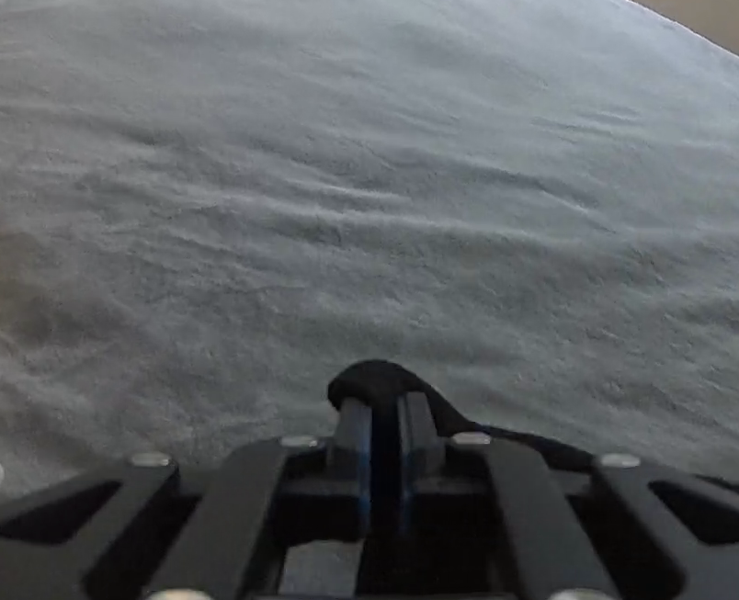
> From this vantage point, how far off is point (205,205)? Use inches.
about 11.5 inches
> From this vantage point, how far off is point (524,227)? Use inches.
about 14.0 inches
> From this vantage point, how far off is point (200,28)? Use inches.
about 17.3 inches
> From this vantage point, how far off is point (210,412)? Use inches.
about 8.3 inches
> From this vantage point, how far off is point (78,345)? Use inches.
about 8.5 inches
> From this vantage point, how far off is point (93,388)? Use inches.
about 8.1 inches
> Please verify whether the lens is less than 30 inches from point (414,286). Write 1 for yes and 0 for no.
1
